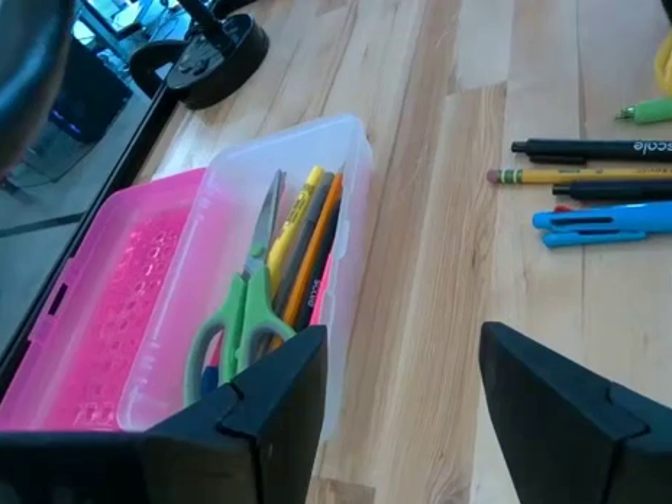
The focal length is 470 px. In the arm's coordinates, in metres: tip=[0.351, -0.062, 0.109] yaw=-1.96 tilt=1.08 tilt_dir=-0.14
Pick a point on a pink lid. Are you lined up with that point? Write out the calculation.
Pink lid: pixel (115, 313)
Going straight down, the gripper lands at: (510, 471)
Offset right in the image ≈ -0.289 m
Offset up in the image ≈ 0.155 m
Image right, in the arm's axes = (cos(yaw), sin(yaw)) = (cos(-1.96), sin(-1.96)) = (-0.379, -0.925)
Image up, in the arm's axes = (-sin(yaw), cos(yaw)) = (0.925, -0.379)
Move = offset right · image right + offset up · image up = -0.289 · (-0.379, -0.925) + 0.155 · (0.925, -0.379) = (0.253, 0.209) m
New position = tip + move = (0.351, -0.062) + (0.253, 0.209) = (0.604, 0.147) m
Distance to move = √(0.253² + 0.209²) = 0.328 m
Lined up (within 0.02 m)? 0.328 ≥ 0.02, so no
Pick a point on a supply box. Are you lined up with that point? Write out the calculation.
Supply box: pixel (330, 189)
Going straight down, the gripper lands at: (510, 471)
Offset right in the image ≈ -0.083 m
Offset up in the image ≈ 0.192 m
Image right, in the arm's axes = (cos(yaw), sin(yaw)) = (cos(-1.96), sin(-1.96)) = (-0.379, -0.925)
Image up, in the arm's axes = (-sin(yaw), cos(yaw)) = (0.925, -0.379)
Move = offset right · image right + offset up · image up = -0.083 · (-0.379, -0.925) + 0.192 · (0.925, -0.379) = (0.209, 0.004) m
New position = tip + move = (0.351, -0.062) + (0.209, 0.004) = (0.560, -0.058) m
Distance to move = √(0.209² + 0.004²) = 0.209 m
Lined up (within 0.02 m)? 0.209 ≥ 0.02, so no
